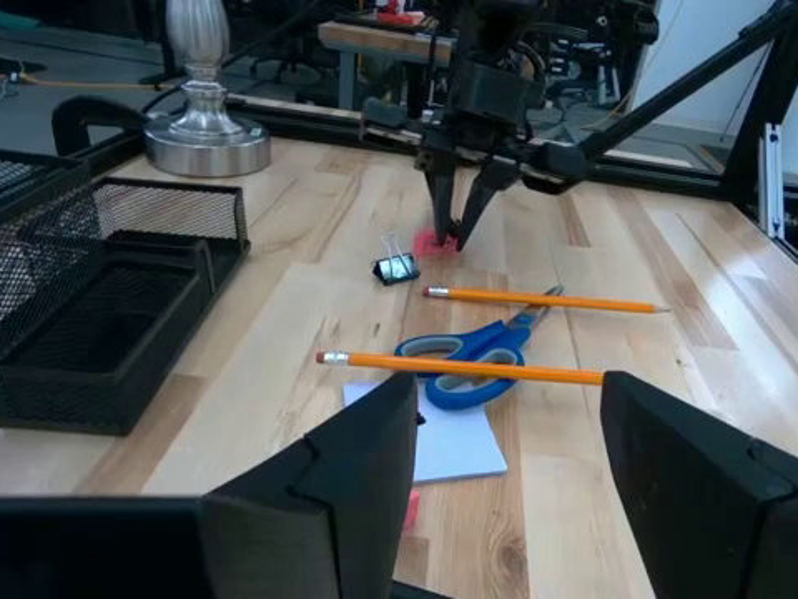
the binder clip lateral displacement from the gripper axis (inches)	left by 2.6
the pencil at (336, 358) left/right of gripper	left
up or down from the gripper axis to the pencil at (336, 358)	down
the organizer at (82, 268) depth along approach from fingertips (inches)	7.9
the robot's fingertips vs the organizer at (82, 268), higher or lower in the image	lower
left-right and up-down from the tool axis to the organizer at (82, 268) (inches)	left by 9.1, down by 1.2
